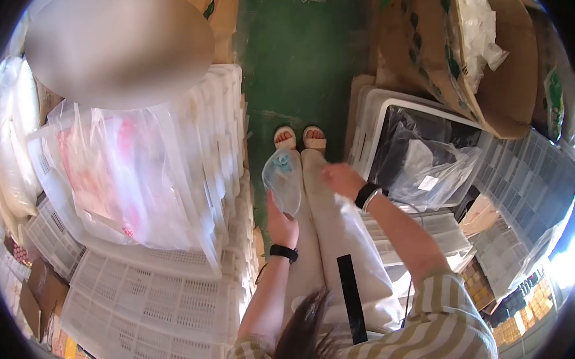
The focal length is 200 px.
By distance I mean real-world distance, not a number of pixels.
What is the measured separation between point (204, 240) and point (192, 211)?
3.51 inches

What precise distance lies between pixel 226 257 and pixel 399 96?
0.695m

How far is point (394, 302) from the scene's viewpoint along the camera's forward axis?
1.154 ft

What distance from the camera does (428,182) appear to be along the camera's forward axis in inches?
18.65

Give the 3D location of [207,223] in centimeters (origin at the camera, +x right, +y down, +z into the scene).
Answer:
(-14.1, 7.9, 32.8)

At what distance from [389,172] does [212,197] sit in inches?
17.80

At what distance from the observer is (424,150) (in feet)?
1.348

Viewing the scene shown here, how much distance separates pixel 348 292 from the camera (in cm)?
35.3

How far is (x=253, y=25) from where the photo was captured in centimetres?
60.6

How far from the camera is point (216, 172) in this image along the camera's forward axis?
391 mm

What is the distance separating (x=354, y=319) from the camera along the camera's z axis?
30.6 cm

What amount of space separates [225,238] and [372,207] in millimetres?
337

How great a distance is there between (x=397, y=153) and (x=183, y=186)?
0.485m

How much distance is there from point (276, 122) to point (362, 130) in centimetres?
38.8

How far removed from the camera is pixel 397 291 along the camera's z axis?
0.449 meters

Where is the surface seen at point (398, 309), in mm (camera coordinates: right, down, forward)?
(258, 303, 341)

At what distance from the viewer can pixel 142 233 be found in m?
0.245

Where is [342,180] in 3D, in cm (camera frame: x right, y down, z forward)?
(11.8, 0.2, 41.8)
